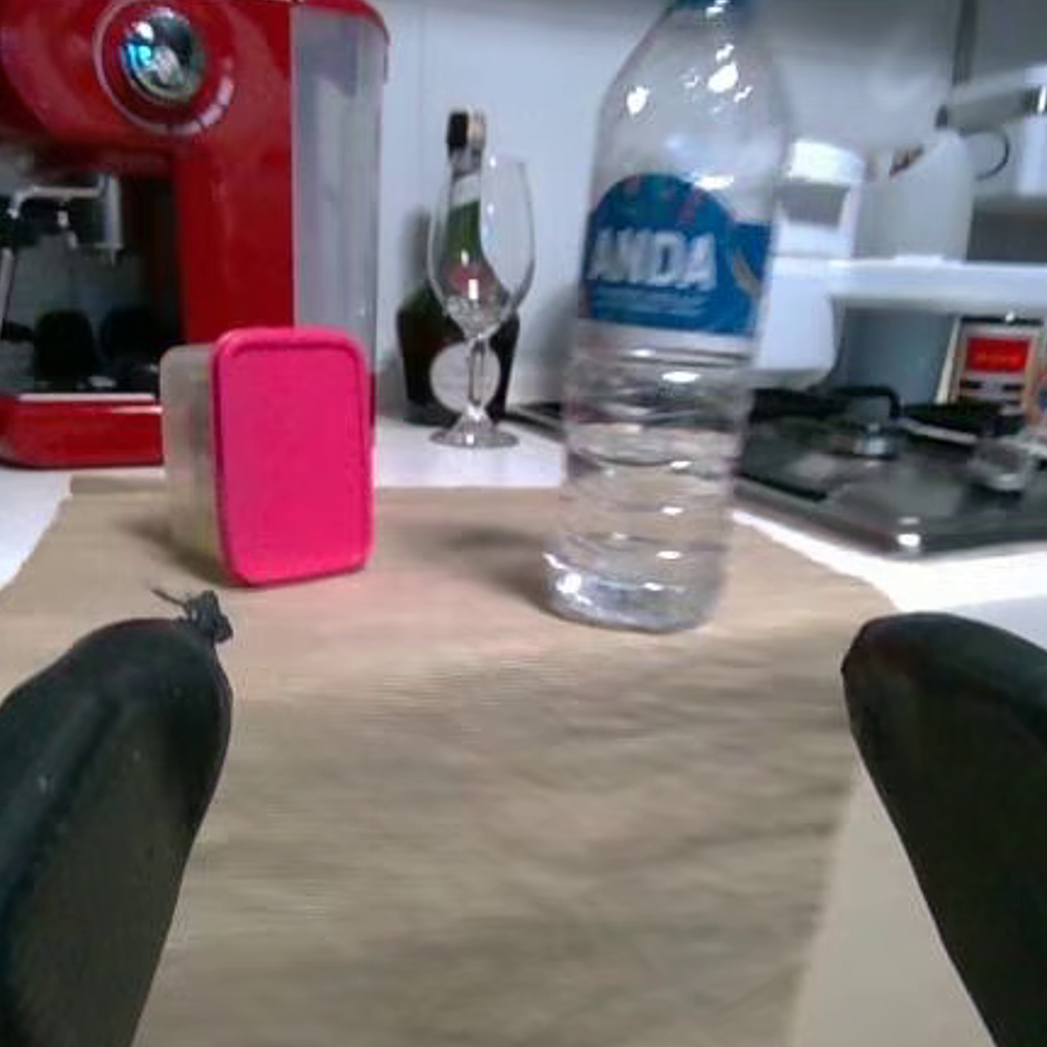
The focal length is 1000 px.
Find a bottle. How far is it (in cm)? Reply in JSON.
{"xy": [669, 297], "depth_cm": 29.4}
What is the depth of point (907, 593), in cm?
39.4
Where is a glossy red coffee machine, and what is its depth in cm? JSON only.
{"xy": [146, 185], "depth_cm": 58.4}
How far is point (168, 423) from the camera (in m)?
0.370
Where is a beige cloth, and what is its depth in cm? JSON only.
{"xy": [414, 793], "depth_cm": 29.6}
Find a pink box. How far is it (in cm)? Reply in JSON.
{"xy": [280, 457], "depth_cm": 35.1}
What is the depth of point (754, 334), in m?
0.307
